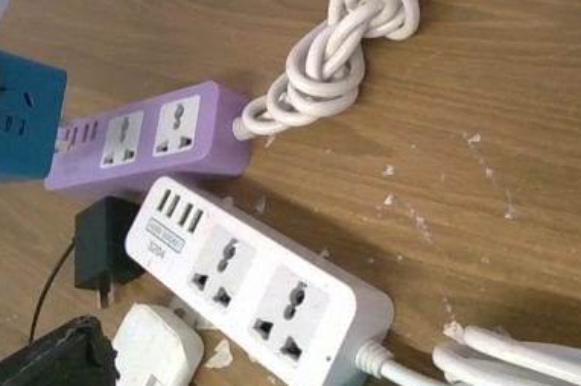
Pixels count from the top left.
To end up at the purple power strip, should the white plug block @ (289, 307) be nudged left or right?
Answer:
Left.
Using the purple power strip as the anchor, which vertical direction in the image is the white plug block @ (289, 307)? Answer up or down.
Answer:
Down.
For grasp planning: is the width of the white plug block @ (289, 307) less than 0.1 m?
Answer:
Yes.
